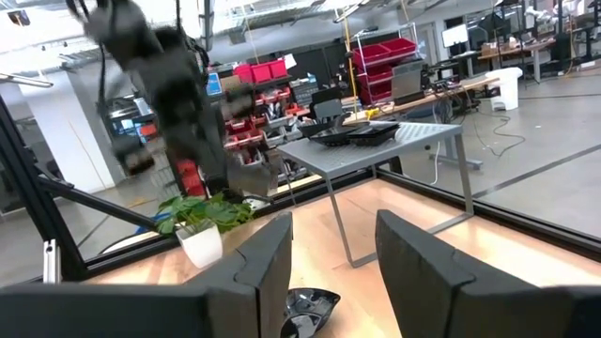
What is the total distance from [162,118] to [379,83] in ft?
12.532

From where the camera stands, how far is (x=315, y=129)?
63.3cm

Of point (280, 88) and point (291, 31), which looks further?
point (291, 31)

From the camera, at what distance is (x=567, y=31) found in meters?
4.376

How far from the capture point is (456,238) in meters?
0.437

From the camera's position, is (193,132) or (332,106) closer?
(193,132)

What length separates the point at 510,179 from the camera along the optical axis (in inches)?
93.52

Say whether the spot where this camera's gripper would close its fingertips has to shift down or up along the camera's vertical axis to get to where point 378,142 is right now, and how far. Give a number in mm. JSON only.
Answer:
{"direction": "up", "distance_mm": 62}

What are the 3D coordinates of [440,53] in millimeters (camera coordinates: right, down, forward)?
(2009, -1694, 4387)

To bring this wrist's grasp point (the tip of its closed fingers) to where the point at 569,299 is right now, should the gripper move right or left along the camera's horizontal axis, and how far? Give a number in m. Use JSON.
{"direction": "right", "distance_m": 0.022}

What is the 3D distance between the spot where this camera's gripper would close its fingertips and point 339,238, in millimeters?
434

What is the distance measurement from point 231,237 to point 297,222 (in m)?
0.142

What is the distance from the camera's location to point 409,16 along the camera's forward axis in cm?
425.1

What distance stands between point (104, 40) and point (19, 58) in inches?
189.00

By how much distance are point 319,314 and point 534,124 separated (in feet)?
13.668

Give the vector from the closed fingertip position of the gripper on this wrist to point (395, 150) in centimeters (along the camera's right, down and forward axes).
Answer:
(12.0, -4.7, 31.7)

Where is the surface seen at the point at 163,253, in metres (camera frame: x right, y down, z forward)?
(-0.299, 0.178, 0.659)

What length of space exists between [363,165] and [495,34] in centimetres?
517.2

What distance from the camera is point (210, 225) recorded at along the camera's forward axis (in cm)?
55.0

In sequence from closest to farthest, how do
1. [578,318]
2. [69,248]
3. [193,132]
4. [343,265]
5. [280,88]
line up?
[578,318], [193,132], [343,265], [69,248], [280,88]

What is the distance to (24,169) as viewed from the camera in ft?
1.830

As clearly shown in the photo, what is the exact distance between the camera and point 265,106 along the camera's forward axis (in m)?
2.197

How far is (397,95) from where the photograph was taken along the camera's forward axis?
2.647 metres

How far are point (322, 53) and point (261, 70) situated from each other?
7.285 ft

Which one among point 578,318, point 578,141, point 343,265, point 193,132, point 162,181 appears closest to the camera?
point 578,318

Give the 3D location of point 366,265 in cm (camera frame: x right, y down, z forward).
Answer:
(9.2, 13.4, 43.5)
